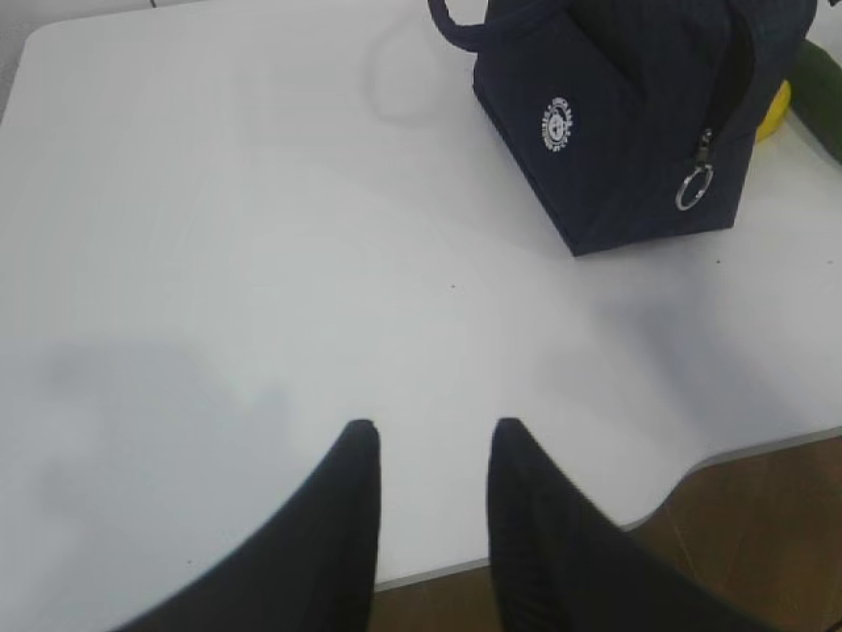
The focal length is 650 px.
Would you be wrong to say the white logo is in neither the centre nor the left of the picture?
No

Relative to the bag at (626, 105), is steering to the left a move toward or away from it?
Away from

